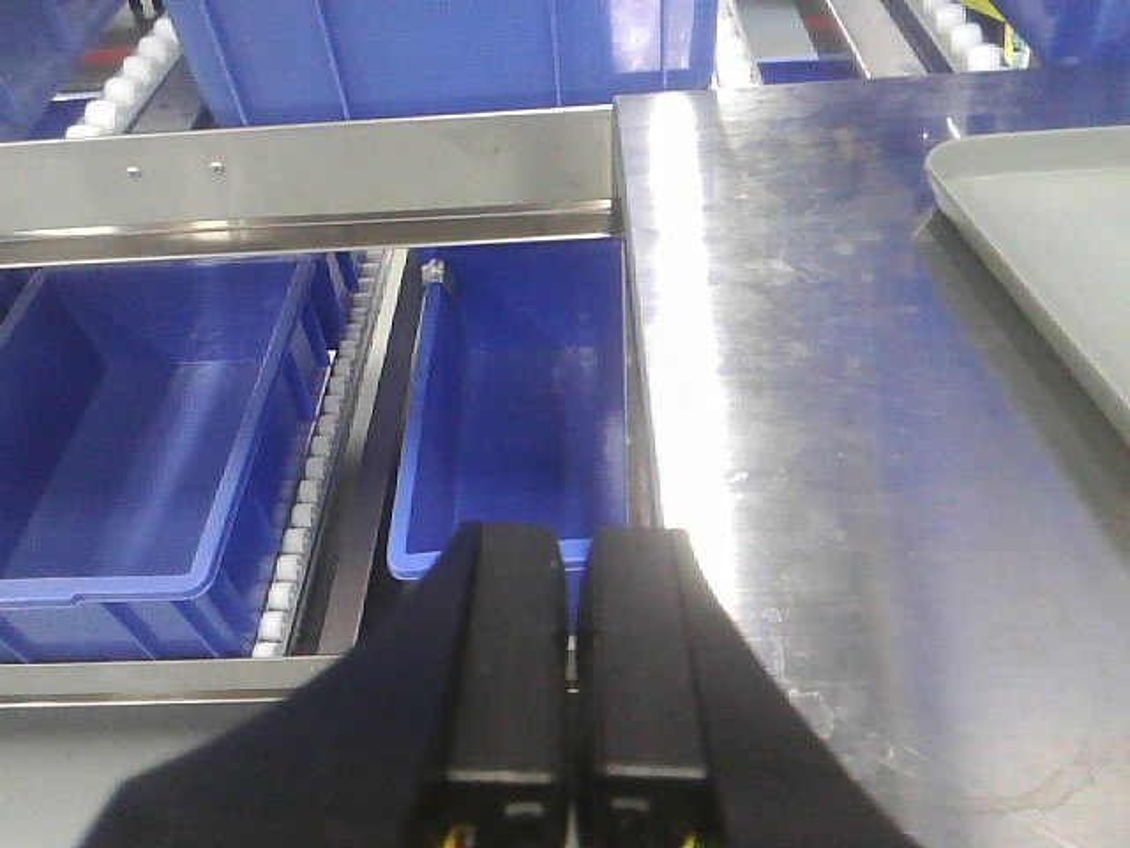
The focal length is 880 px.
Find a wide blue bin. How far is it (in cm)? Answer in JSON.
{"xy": [295, 60], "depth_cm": 52.2}
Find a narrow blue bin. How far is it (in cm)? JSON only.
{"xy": [516, 437], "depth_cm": 104.0}
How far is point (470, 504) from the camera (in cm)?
96.0
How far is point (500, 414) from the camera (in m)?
1.073
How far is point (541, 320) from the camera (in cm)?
112.9
